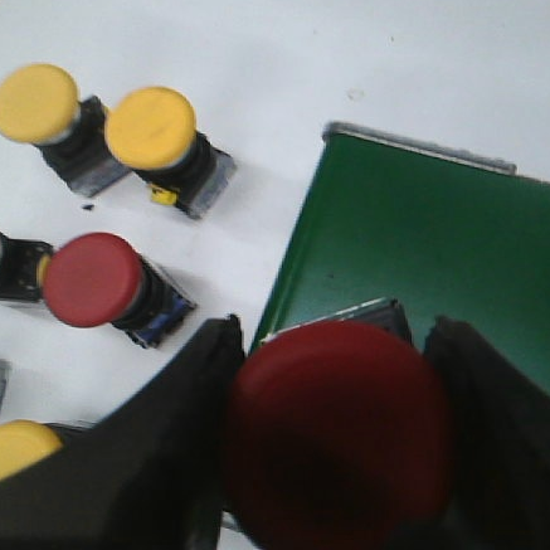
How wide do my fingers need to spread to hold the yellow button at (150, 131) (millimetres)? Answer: That'd be about 37 mm.
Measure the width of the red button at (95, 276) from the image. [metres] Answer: Best guess: 0.037 m.
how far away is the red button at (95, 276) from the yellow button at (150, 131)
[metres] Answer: I get 0.064 m.
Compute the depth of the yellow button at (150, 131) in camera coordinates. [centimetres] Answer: That's 25.9 cm.
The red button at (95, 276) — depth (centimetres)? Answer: 24.1 cm, roughly.
